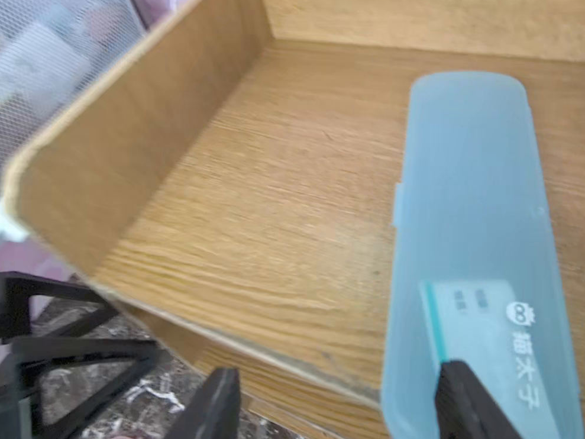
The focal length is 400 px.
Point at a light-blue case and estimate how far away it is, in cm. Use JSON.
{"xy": [468, 207], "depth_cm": 20.9}
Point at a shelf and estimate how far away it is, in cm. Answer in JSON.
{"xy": [197, 207], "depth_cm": 26.5}
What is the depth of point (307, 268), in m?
0.222
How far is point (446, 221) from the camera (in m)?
0.206
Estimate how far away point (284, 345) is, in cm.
19.7
